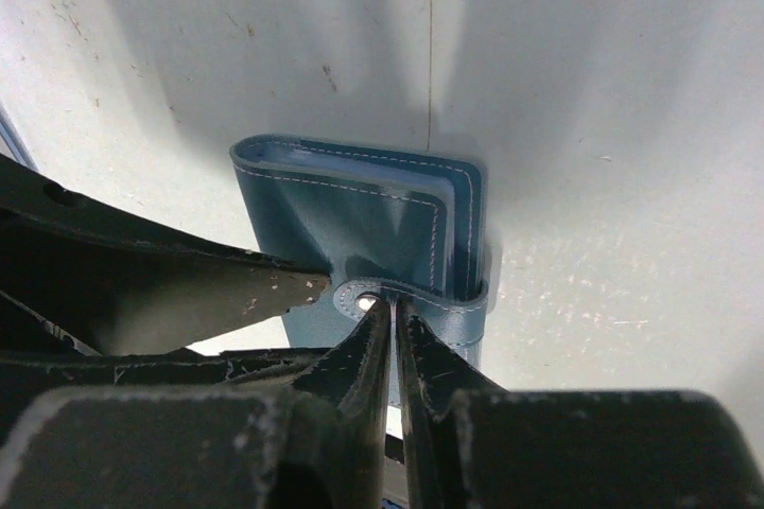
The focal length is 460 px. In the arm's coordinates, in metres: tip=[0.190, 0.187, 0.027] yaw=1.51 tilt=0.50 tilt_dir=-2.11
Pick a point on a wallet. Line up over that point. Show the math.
Wallet: pixel (368, 212)
Spot straight below the gripper: (412, 279)
Error right in the picture ~ -0.007 m
Error up in the picture ~ 0.035 m
Picture right, in the arm's axes = (cos(yaw), sin(yaw)) = (cos(1.51), sin(1.51)) = (0.061, 0.998)
Picture up, in the arm's axes = (-sin(yaw), cos(yaw)) = (-0.998, 0.061)
Move = error right * picture right + error up * picture up = -0.007 * (0.061, 0.998) + 0.035 * (-0.998, 0.061) = (-0.035, -0.005) m
New position = tip + move = (0.190, 0.187) + (-0.035, -0.005) = (0.155, 0.182) m
Length of the move = sqrt((-0.035)**2 + (-0.005)**2) = 0.035 m
Lined up already (within 0.02 m)? 0.035 >= 0.02, so no
